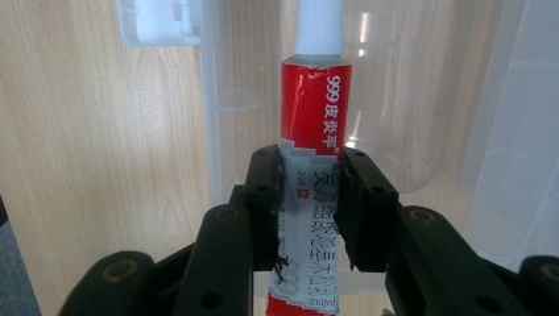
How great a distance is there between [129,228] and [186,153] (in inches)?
3.36

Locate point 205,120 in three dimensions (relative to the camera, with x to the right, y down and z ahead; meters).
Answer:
(-0.056, -0.028, 0.219)

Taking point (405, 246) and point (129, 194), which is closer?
point (405, 246)

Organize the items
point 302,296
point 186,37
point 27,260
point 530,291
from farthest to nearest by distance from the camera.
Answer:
point 27,260 → point 186,37 → point 302,296 → point 530,291

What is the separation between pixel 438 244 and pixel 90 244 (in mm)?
274

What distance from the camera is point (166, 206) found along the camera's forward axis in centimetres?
23.9

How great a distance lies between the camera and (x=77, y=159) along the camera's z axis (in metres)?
0.219

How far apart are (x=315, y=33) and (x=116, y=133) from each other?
187 mm

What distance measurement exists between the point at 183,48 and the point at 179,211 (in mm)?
131

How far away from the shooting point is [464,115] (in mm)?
238

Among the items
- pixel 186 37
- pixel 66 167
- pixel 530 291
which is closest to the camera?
pixel 530 291

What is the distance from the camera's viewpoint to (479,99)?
0.234m

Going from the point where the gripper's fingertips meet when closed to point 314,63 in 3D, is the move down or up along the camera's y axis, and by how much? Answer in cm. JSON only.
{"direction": "up", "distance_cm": 3.4}

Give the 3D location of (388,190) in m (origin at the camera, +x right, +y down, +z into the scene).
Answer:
(0.029, 0.009, 0.076)

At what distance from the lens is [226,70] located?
0.682 ft

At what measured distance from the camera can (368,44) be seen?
0.694 ft

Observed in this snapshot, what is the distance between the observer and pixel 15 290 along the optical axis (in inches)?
37.73

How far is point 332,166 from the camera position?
0.091 metres

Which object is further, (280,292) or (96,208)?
(96,208)

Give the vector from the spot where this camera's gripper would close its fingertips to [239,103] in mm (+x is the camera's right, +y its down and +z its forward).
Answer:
(-39, -48, 104)

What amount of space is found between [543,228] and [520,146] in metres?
0.104

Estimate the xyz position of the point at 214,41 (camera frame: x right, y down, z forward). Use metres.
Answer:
(-0.045, -0.082, 0.201)

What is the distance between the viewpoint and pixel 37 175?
0.220 meters

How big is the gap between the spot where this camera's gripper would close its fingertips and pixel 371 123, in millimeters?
141

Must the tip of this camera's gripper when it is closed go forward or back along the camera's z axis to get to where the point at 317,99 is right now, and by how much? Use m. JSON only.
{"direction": "back", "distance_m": 0.028}

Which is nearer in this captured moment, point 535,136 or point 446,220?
point 446,220

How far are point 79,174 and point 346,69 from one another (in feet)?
0.747
